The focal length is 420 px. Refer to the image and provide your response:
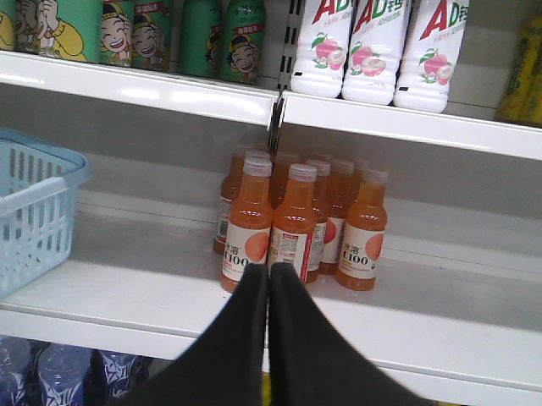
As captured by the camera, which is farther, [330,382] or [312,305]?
[312,305]

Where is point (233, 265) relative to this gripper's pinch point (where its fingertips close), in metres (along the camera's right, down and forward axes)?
(-0.052, 0.079, 0.486)

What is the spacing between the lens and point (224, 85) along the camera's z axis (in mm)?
560

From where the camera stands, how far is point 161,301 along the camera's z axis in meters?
0.568

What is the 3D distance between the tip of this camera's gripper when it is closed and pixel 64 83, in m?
0.397

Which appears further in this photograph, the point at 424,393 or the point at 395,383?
the point at 424,393

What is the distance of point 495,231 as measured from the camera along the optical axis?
819 millimetres

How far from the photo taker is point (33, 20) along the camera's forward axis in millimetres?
494

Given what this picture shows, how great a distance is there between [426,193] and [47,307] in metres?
0.656

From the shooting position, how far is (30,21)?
493mm

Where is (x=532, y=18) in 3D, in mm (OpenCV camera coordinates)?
(425, -278, 684)

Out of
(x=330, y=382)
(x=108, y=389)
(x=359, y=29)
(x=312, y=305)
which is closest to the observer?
(x=330, y=382)

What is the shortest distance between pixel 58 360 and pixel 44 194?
0.258m

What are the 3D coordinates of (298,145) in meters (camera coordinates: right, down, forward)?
(0.056, -0.086, 0.807)

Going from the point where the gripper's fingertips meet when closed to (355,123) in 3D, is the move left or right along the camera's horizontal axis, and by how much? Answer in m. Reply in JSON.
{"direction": "right", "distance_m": 0.086}

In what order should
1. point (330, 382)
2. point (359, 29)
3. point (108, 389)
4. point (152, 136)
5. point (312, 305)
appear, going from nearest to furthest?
point (330, 382) < point (312, 305) < point (359, 29) < point (108, 389) < point (152, 136)

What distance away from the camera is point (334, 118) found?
0.426 m

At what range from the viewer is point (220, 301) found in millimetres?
590

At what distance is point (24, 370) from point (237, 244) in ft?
1.210

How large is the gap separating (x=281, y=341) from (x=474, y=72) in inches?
31.13

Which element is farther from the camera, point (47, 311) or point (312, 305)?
point (47, 311)

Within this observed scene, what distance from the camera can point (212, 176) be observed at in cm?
82.1

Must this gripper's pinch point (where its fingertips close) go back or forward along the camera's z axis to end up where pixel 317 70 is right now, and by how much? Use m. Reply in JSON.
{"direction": "forward", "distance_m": 0.378}

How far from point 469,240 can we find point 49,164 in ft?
2.491

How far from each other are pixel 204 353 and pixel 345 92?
18.88 inches

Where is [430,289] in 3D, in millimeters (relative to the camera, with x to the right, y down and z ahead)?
(277, 173, 729)

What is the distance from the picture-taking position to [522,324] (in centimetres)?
65.7
